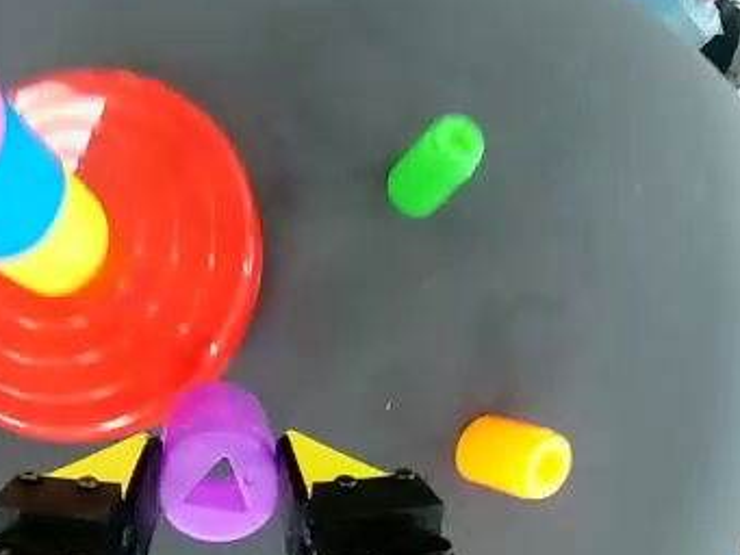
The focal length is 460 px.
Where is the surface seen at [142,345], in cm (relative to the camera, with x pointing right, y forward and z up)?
(-8.3, 15.4, -2.6)

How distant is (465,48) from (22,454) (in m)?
0.32

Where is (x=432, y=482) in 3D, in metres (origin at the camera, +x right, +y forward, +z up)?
(0.035, 0.203, -0.096)

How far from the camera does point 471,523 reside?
206 millimetres

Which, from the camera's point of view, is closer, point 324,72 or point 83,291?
point 83,291

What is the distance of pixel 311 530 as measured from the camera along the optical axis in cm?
7.8

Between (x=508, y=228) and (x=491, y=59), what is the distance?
0.358 feet

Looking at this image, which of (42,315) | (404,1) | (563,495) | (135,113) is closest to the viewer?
(42,315)

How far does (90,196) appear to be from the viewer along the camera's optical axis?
0.14 m

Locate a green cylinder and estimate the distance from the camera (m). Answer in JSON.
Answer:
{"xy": [437, 165], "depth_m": 0.182}

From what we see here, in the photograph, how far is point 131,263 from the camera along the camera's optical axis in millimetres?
158

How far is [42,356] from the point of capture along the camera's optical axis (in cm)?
14.0

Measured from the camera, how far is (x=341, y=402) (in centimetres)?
19.7

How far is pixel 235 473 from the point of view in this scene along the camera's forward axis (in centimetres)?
10.6

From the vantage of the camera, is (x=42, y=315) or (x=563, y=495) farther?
(x=563, y=495)

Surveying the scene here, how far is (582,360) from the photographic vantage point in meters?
0.24

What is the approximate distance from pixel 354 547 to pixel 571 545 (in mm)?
221

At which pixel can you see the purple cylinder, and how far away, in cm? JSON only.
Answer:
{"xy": [220, 467], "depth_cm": 10.5}

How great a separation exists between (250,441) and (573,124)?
0.884ft
